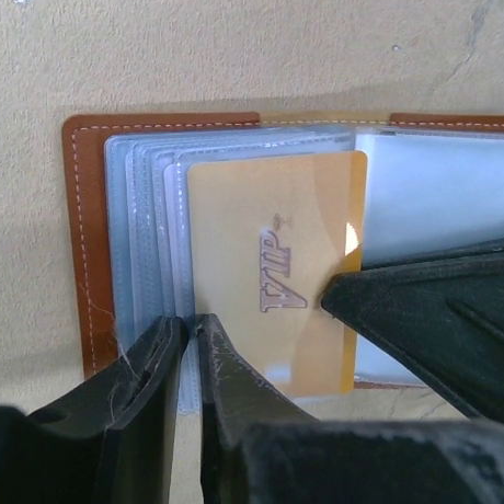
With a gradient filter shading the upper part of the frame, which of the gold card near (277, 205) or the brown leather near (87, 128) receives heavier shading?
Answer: the brown leather
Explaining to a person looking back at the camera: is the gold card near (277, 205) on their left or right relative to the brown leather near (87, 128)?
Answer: left
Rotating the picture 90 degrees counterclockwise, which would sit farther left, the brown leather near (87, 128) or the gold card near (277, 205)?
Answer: the brown leather
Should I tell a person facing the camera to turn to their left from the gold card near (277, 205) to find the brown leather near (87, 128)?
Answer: no
